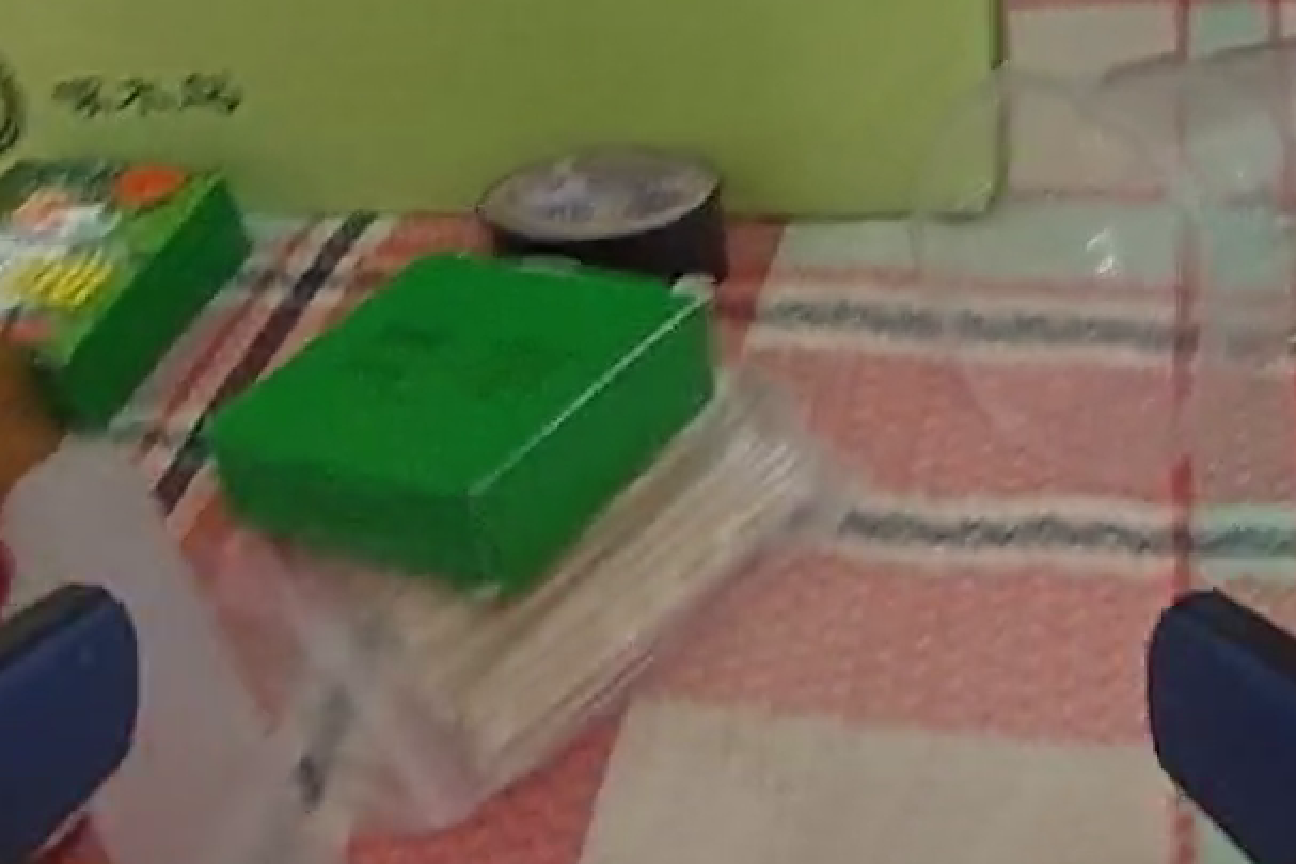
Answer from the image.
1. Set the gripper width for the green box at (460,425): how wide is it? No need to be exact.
Best guess: 7 cm.
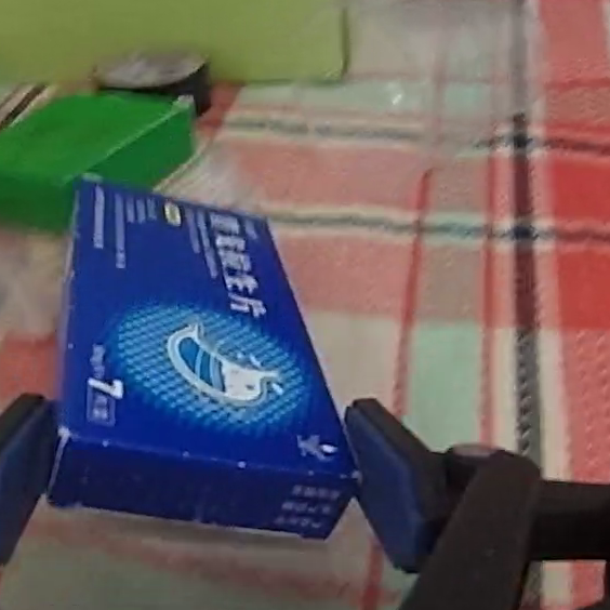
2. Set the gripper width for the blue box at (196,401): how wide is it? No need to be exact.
Best guess: 5 cm.
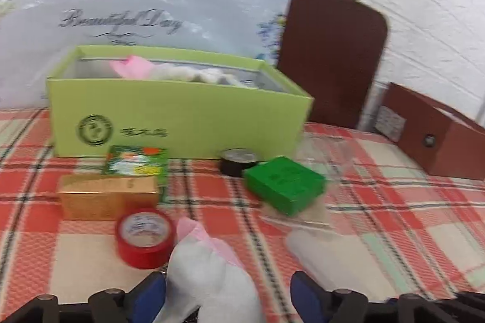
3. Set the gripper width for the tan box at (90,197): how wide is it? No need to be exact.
Best guess: 4 cm.
